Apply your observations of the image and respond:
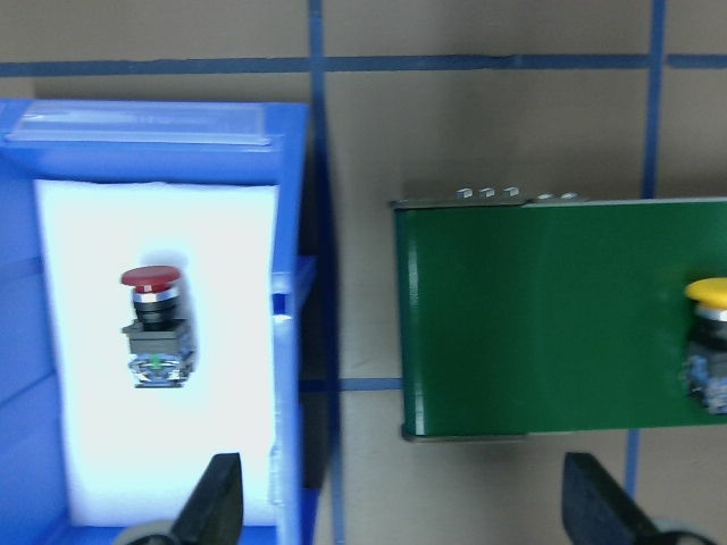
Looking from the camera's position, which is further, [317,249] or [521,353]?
[317,249]

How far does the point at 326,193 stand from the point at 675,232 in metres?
0.23

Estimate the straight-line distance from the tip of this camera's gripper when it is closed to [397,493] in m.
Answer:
0.31

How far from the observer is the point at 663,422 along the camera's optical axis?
1.154 feet

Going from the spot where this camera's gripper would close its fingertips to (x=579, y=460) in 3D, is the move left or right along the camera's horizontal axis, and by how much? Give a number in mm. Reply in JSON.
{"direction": "right", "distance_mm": 44}

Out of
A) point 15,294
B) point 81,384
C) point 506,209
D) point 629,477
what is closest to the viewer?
point 506,209

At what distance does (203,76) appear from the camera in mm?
371

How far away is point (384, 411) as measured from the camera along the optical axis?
42.4 centimetres

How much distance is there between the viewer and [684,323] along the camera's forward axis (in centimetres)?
34.0

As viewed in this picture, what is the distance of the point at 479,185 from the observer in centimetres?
38.7

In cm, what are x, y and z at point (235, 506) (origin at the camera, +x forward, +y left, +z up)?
(13.9, 3.5, -6.2)

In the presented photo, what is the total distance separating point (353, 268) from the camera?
15.72 inches

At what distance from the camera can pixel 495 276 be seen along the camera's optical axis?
0.33 meters

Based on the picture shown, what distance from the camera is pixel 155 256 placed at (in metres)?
0.38

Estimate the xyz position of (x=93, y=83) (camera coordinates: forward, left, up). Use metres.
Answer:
(0.371, 0.195, 0.133)

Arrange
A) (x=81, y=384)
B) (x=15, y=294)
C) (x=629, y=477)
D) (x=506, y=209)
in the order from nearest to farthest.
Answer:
(x=506, y=209), (x=15, y=294), (x=81, y=384), (x=629, y=477)

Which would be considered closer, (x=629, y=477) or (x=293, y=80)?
(x=293, y=80)

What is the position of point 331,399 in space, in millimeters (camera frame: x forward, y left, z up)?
(419, 30, -102)

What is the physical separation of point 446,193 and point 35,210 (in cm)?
29.5

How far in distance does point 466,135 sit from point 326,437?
0.26m

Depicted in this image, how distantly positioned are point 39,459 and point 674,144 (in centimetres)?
51.5

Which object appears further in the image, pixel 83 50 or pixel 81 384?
pixel 81 384

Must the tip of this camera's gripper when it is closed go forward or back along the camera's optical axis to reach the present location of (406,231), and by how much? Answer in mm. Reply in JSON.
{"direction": "forward", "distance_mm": 169}

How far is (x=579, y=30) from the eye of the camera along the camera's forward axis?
14.38 inches

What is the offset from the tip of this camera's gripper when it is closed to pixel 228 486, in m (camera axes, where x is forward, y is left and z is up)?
(-0.029, 0.047, 0.004)

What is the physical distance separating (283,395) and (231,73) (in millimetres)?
227

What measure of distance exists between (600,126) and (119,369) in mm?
396
